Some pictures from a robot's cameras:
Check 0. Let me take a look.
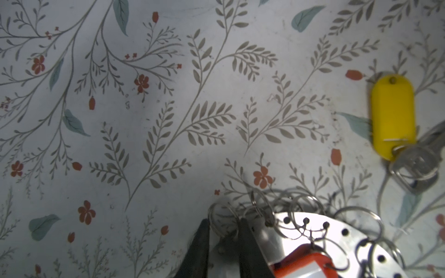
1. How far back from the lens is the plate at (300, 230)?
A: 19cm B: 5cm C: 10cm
C
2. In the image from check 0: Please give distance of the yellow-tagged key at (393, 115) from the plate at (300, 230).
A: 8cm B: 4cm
A
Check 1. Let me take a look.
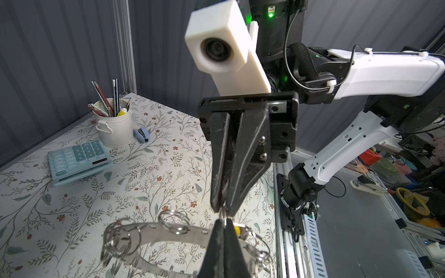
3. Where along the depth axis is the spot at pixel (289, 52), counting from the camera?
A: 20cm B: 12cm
A
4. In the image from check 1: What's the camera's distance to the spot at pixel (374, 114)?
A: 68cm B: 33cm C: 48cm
B
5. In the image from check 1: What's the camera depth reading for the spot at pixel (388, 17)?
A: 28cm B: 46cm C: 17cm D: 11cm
B
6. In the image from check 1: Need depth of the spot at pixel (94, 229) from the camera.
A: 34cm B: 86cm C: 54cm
A
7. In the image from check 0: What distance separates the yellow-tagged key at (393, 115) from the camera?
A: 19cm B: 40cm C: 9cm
C
